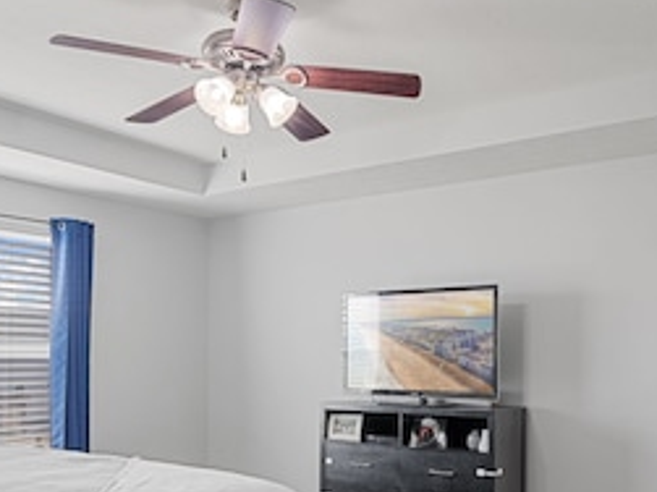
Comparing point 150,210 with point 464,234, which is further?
point 150,210

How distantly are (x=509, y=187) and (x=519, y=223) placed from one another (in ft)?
0.72

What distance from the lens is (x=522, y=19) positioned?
305 cm

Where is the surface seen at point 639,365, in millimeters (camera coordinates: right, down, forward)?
(1586, 607, 3916)

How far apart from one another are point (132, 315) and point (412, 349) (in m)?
1.98

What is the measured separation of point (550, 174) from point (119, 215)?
2.78 metres

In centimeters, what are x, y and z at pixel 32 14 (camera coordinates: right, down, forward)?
(-105, -81, 310)

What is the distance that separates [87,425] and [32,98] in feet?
6.50

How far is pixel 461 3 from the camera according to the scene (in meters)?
2.93

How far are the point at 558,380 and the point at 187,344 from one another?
2.73 meters

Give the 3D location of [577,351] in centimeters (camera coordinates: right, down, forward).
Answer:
(133, 57, 413)

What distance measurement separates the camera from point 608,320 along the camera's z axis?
4.05m

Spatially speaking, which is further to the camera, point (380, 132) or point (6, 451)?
point (380, 132)

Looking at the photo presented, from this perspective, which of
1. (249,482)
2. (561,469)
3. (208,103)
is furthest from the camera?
(561,469)

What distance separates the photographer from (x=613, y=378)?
13.1 ft

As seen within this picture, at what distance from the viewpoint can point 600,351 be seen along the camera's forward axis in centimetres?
405

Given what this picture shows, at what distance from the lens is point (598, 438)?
400cm

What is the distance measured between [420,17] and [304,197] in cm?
226

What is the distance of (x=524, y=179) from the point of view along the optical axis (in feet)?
14.6

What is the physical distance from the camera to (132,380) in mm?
5335

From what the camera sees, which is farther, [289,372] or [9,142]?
[289,372]

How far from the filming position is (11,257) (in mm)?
4881

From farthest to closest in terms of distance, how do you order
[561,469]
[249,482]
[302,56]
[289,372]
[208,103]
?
[289,372] → [561,469] → [302,56] → [208,103] → [249,482]
